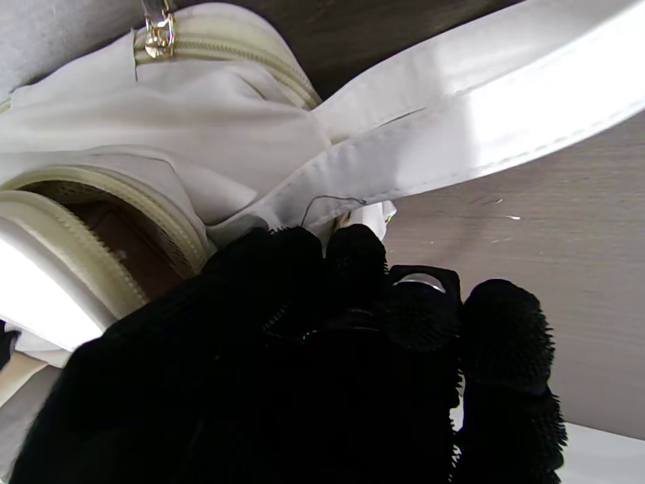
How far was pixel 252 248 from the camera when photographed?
0.349ft

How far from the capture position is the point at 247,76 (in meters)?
0.13

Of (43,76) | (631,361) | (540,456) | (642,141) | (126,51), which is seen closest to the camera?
(540,456)

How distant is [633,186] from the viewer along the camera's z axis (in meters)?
0.13

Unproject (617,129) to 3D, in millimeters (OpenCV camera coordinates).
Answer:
(88, -34, 115)

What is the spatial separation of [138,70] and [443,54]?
0.371 feet

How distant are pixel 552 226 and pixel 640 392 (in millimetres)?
203

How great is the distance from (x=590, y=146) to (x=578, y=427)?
383 mm

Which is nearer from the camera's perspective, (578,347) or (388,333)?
(388,333)

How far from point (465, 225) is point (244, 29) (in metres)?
0.12

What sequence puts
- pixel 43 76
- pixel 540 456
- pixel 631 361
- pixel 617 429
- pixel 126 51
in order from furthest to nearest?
pixel 617 429 > pixel 631 361 > pixel 43 76 > pixel 126 51 > pixel 540 456

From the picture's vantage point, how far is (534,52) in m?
0.10

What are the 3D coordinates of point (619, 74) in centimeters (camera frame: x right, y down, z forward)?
(7.5, -4.2, 9.7)

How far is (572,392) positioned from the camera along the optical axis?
309 millimetres

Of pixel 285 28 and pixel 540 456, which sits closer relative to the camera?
pixel 540 456

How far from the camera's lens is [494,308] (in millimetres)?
102

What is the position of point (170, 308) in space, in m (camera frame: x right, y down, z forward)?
(-0.035, 0.015, 0.082)

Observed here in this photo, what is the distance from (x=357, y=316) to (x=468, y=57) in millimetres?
80

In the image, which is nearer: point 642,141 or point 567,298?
point 642,141

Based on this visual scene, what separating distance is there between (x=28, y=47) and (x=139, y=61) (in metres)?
0.07

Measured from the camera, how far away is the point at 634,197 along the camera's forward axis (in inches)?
5.21

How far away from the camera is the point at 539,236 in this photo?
0.542 feet

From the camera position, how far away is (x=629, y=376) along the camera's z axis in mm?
249
